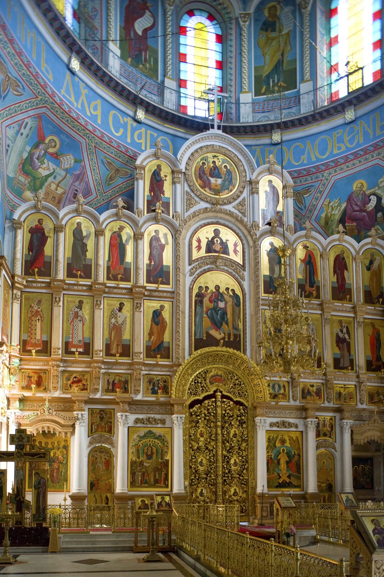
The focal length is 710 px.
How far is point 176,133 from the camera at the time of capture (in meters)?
23.3

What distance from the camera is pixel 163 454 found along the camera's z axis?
1838 centimetres

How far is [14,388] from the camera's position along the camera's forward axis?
1750 cm

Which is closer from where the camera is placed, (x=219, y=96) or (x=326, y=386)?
(x=326, y=386)

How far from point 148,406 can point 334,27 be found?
14.8 meters

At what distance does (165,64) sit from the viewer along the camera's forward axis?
77.9 ft

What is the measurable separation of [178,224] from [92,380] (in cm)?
502

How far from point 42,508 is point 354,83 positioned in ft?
55.4

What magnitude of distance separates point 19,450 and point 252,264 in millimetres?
9217

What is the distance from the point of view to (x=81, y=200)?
19.3m

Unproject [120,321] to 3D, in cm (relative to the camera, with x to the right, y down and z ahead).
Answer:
(-191, 88, 1903)

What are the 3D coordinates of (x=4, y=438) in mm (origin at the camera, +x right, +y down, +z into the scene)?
(-4398, 3531, 16641)

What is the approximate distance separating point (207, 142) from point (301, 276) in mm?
4777

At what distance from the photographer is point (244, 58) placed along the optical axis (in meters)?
24.5

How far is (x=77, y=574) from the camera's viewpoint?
10.9m

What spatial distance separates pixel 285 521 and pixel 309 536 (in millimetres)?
1618

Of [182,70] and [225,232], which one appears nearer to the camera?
[225,232]

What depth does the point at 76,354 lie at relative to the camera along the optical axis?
1830 centimetres

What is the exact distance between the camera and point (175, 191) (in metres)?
20.3

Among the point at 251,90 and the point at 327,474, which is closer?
the point at 327,474

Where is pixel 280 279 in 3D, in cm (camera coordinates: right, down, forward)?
(189, -18, 1520)
